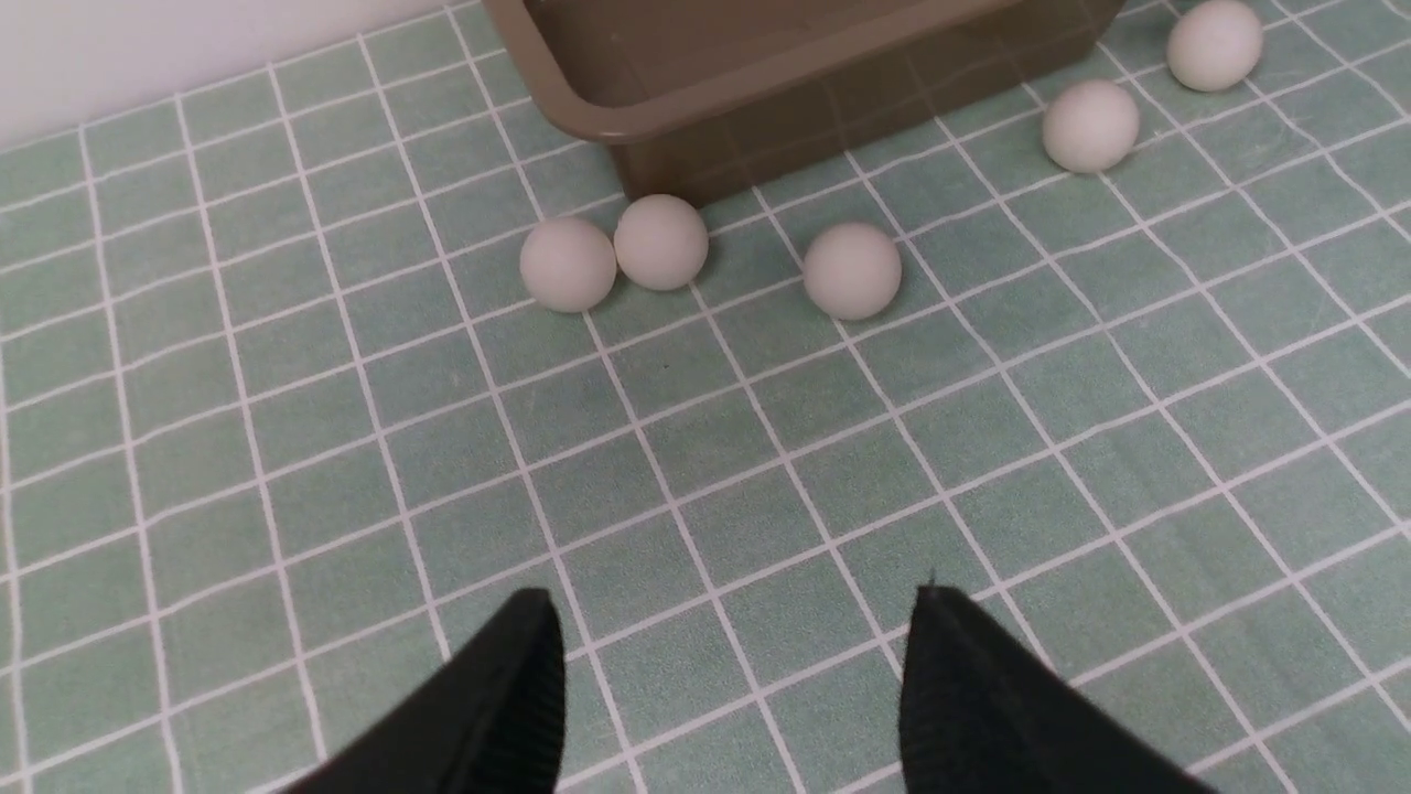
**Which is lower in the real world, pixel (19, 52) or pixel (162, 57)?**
pixel (162, 57)

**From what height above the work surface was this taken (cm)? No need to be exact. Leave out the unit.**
35

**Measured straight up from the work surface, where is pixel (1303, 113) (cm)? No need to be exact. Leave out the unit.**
0

